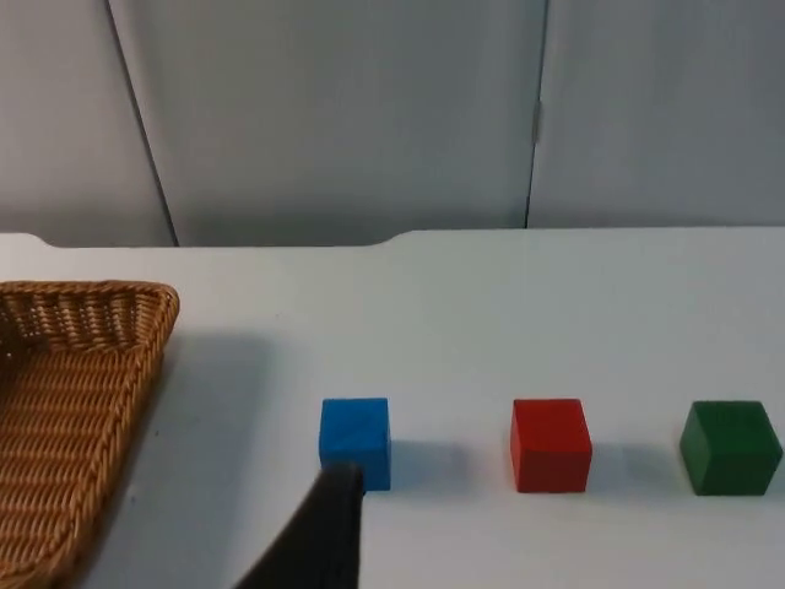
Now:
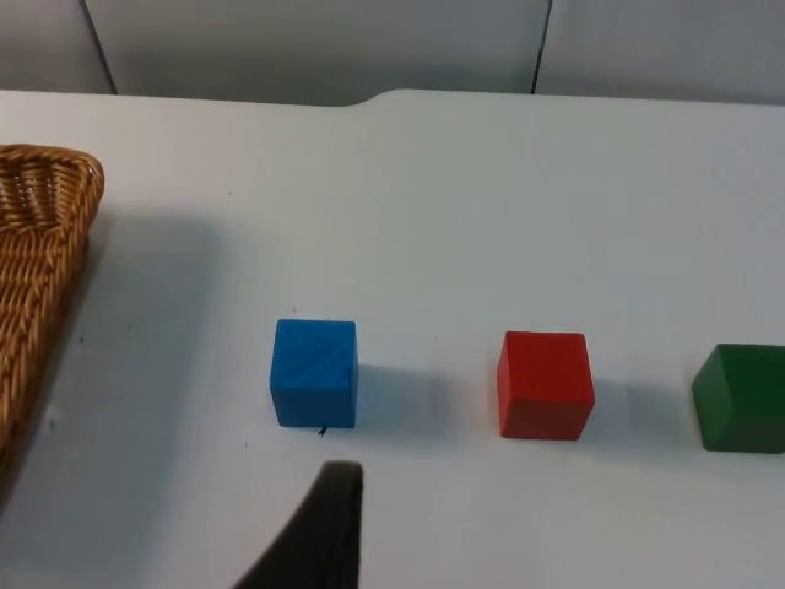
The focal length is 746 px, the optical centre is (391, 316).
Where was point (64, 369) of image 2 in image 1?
[143, 457]
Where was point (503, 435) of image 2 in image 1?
[518, 490]
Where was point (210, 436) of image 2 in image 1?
[267, 503]
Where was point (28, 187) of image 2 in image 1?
[115, 314]
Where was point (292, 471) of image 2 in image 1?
hidden
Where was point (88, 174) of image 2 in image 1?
[167, 299]
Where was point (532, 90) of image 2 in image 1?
[525, 225]
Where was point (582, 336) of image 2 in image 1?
[578, 401]
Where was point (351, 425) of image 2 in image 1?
[387, 487]
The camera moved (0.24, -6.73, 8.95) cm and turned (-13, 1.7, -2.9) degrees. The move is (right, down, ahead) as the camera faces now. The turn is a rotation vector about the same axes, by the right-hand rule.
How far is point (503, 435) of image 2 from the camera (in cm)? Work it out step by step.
Match in image 1: (518, 490)
Lens distortion: small
With the camera's turn undone = (518, 490) rotated by (13, -1.7, 2.9) degrees = (488, 323)
Disparity in y = 323 - 435 = -112 px
Pixels from centre = 323 - 316 = 7 px
Depth = (focal length × move down - pixels from centre × move ahead) / disparity = (746 × (-6.73) - 7 × 8.95) / (-112) = (-5020.58 - 62.65) / (-112) = -5083.23 / (-112) = 45.4 cm
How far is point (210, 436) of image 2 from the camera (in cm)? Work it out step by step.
Match in image 1: (267, 503)
Lens distortion: small
With the camera's turn undone = (267, 503) rotated by (13, -1.7, 2.9) degrees = (243, 324)
Disparity in y = 324 - 436 = -112 px
Pixels from centre = 324 - 316 = 8 px
Depth = (focal length × move down - pixels from centre × move ahead) / disparity = (746 × (-6.73) - 8 × 8.95) / (-112) = (-5020.58 - 71.6) / (-112) = -5092.18 / (-112) = 45.5 cm
